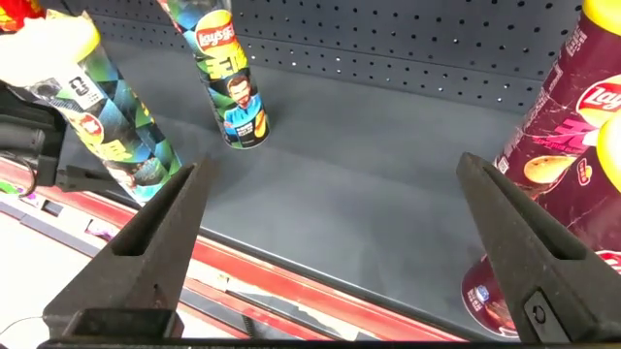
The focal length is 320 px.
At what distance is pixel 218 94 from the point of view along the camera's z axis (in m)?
0.34

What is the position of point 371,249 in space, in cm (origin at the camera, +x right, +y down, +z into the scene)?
(6.3, 7.6, 32.4)

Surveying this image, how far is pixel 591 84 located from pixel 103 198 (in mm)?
484

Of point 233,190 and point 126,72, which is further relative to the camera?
point 126,72

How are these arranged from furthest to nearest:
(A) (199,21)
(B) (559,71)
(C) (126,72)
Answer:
1. (C) (126,72)
2. (A) (199,21)
3. (B) (559,71)

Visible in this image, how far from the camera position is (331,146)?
16.21 inches

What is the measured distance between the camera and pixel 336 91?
47.6cm

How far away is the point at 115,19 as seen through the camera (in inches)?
23.36

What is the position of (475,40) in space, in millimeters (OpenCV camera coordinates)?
(193, -156, 369)

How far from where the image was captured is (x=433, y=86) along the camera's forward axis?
1.432 feet

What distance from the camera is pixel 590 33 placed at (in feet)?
0.63

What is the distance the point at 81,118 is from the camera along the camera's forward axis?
0.23 m

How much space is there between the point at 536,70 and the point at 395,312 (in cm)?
31.7

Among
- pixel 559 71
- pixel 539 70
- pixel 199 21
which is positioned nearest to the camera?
pixel 559 71

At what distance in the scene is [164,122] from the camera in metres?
0.47

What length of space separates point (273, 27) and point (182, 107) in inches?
7.17

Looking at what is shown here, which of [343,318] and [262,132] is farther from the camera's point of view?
[262,132]

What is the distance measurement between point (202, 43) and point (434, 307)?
0.32m

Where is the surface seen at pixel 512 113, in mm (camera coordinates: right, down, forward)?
(267, -80, 418)

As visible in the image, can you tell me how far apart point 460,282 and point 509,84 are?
25.5 centimetres

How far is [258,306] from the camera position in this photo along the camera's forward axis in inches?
28.10

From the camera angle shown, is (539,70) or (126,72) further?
(126,72)

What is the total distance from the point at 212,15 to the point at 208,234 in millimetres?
221
